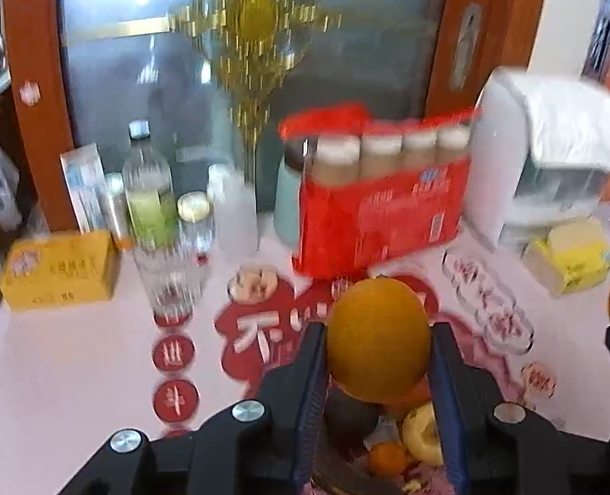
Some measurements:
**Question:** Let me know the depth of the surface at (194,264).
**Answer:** 22.0 inches

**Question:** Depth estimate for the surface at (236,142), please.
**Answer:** 25.9 inches

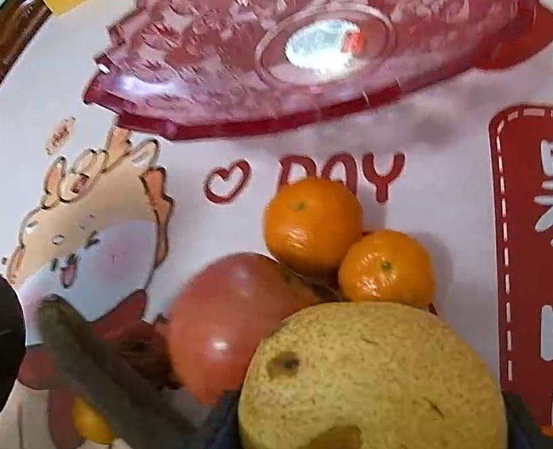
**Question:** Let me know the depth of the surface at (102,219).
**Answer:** 10.8 inches

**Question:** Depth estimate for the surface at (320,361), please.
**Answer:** 3.2 inches

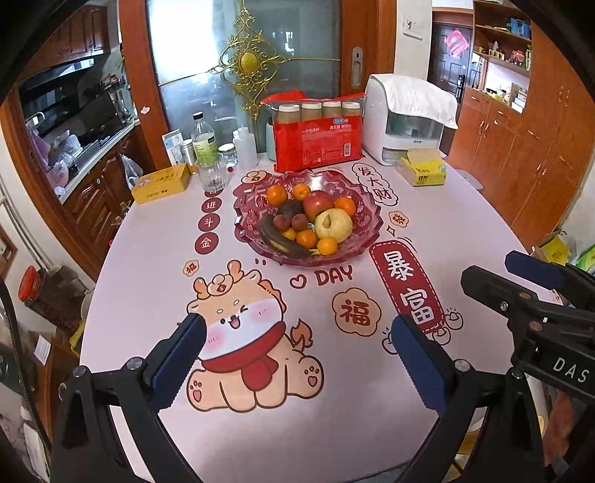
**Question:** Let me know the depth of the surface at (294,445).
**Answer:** 8.8 inches

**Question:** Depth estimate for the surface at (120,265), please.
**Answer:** 17.0 inches

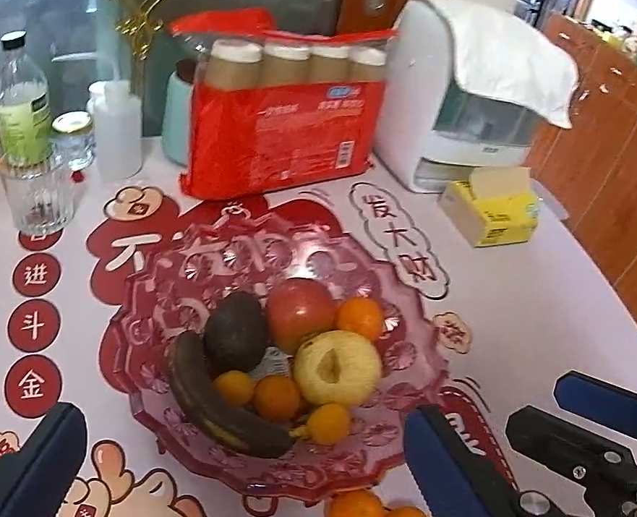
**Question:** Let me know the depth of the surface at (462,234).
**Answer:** 25.0 inches

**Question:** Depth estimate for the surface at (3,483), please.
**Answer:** 2.5 inches

